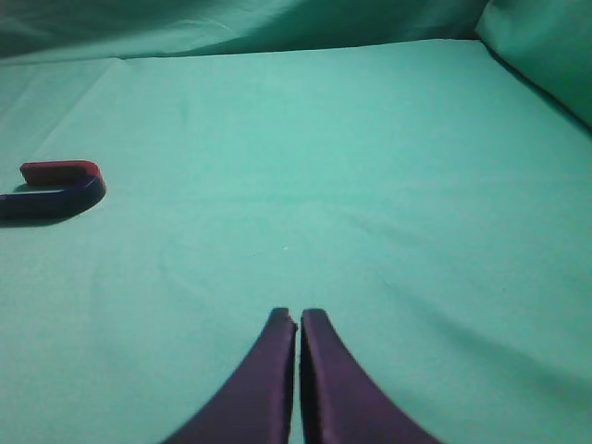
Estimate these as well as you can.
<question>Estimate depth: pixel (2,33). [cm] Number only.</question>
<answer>66.4</answer>
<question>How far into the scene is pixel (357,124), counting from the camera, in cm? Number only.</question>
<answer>47.8</answer>
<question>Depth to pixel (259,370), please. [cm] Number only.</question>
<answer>8.3</answer>
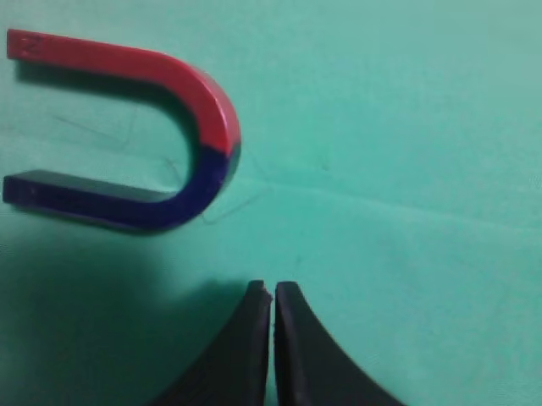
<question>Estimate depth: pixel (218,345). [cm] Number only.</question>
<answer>8.1</answer>
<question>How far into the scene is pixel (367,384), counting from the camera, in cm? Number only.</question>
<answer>6.9</answer>
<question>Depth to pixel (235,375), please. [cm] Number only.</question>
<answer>7.0</answer>
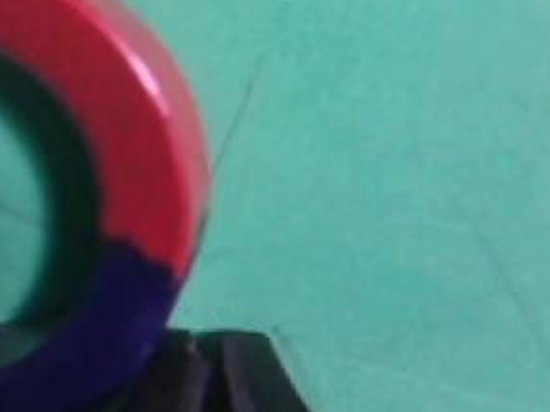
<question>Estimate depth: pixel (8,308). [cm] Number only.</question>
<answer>12.1</answer>
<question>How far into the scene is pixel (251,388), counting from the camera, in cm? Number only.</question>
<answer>9.9</answer>
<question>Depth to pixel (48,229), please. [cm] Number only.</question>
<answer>11.8</answer>
